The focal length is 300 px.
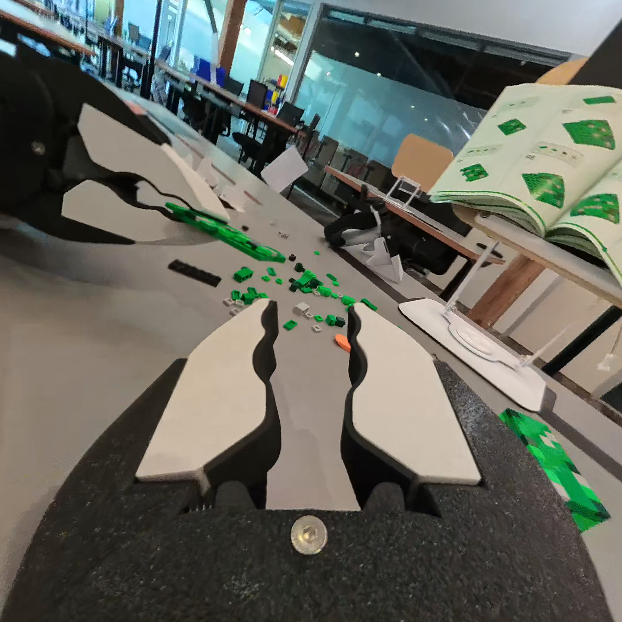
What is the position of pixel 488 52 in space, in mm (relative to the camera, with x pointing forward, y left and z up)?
(3526, -1990, 2872)

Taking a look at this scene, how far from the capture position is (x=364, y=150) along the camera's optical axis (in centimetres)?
469.6

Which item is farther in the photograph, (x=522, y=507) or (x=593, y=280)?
(x=593, y=280)

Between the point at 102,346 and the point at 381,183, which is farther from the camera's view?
the point at 381,183

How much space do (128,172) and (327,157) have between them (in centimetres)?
554.3

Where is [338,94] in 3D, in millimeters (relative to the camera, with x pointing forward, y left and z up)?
(4873, -436, 3338)

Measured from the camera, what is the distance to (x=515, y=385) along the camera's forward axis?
40.4 centimetres

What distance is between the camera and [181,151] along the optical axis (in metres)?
0.833

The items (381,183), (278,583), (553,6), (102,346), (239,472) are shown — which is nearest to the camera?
(278,583)

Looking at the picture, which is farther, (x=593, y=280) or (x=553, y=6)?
(x=553, y=6)

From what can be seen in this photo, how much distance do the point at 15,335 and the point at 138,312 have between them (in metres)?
0.069

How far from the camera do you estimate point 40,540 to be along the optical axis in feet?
0.163

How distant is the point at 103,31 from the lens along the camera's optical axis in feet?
14.607

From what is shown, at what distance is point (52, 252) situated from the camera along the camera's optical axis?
9.49 inches

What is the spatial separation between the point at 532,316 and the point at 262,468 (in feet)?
13.174

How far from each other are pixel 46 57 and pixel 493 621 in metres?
0.264

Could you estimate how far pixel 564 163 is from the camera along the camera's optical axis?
355 millimetres

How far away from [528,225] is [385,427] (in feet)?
1.380

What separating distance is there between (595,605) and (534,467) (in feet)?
0.074

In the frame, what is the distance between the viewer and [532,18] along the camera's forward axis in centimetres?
312.0

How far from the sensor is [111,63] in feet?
13.846

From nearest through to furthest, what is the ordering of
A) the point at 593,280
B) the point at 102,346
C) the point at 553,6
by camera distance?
the point at 102,346, the point at 593,280, the point at 553,6

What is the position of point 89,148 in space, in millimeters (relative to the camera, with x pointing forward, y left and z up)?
(177, 125, 91)
